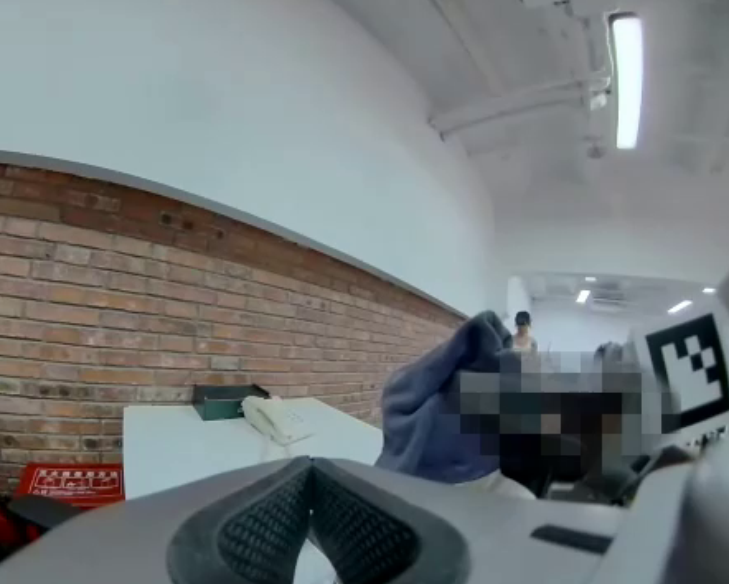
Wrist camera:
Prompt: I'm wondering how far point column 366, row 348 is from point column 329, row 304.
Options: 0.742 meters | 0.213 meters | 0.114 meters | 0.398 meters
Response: 0.398 meters

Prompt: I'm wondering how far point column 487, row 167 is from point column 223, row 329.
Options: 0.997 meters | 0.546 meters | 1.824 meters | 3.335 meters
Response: 3.335 meters

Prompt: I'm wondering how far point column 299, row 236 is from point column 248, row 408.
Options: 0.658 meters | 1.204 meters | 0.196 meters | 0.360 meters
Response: 0.658 meters

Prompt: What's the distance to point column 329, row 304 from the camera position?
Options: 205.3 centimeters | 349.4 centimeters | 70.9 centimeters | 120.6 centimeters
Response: 120.6 centimeters

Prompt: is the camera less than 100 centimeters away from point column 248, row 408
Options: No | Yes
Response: Yes

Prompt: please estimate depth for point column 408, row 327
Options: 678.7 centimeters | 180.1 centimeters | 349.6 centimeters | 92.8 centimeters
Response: 180.1 centimeters

